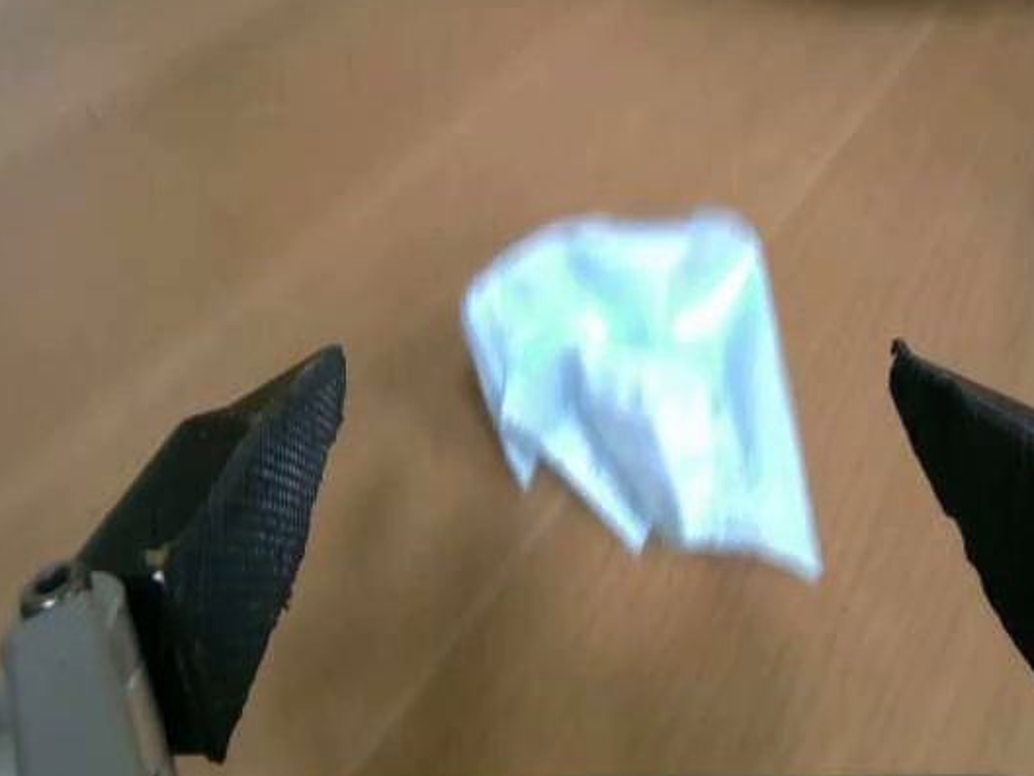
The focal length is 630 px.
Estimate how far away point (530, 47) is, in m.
0.35
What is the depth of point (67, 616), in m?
0.06
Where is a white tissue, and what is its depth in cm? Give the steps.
Position in the image: (622, 337)
Endpoints: (501, 435), (787, 380)
Size in pixels = √((787 − 501)² + (435 − 380)²) = 291 px
Actual size ≈ 10.5 cm
Distance from the camera = focal length × actual size ÷ size in pixels = 630 × 10.5 ÷ 291 = 22.7 cm
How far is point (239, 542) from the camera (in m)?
0.08
